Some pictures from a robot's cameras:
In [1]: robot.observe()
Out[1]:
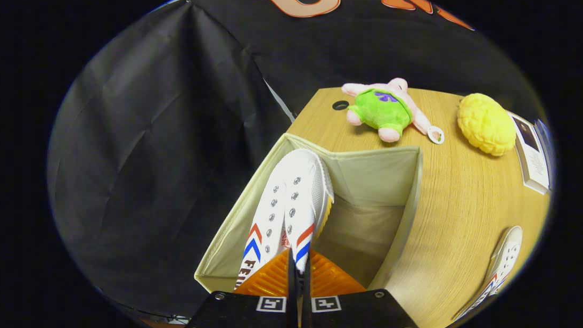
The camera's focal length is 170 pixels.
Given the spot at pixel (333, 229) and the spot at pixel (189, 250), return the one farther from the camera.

spot at pixel (189, 250)

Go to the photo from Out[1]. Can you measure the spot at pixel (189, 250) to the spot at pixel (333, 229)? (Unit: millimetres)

730

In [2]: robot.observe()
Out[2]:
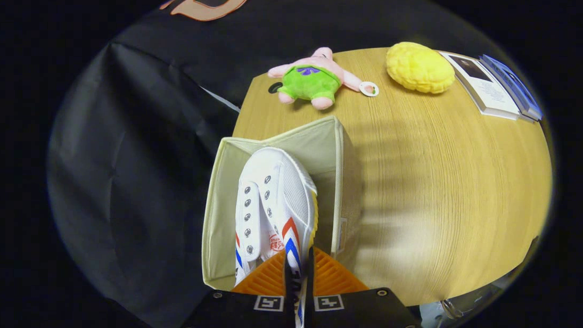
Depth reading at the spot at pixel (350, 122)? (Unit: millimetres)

378

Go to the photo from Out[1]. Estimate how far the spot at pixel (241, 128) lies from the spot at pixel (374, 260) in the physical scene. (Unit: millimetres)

776

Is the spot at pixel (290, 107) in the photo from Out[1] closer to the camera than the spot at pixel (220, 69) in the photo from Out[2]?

no

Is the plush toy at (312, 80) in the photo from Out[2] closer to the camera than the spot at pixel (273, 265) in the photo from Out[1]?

no

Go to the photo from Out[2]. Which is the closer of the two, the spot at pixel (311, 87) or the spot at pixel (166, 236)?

spot at pixel (311, 87)

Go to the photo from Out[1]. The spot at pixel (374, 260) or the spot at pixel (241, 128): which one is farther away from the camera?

spot at pixel (241, 128)

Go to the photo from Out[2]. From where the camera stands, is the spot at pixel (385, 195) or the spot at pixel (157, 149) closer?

spot at pixel (385, 195)

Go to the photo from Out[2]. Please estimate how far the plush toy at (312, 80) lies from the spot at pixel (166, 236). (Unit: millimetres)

956

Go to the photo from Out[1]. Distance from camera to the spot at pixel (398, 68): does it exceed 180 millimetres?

yes

